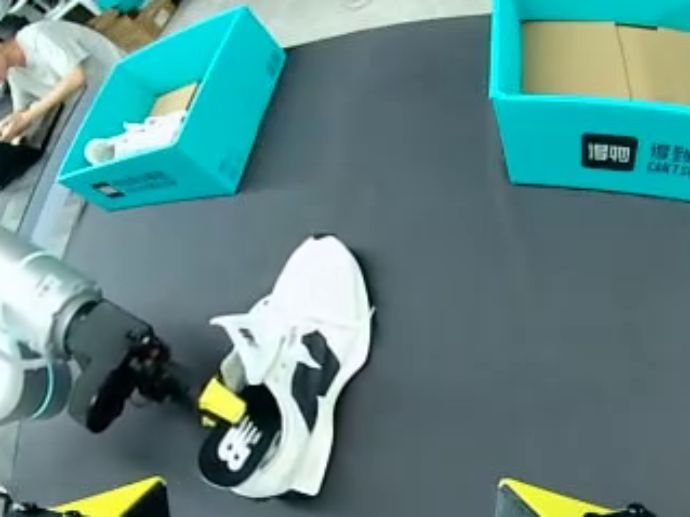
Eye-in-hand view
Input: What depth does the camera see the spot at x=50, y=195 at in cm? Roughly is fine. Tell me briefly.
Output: The spot at x=50, y=195 is at a depth of 105 cm.
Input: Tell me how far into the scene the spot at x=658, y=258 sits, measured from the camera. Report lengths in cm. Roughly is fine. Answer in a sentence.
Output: Seen from the camera, the spot at x=658, y=258 lies at a depth of 38 cm.
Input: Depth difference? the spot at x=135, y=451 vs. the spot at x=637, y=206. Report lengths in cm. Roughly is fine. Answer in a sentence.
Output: The additional distance from the camera to the spot at x=135, y=451, beyond the spot at x=637, y=206, is 15 cm.
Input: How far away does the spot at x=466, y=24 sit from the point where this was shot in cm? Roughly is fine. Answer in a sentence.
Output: The camera is separated from the spot at x=466, y=24 by 62 cm.
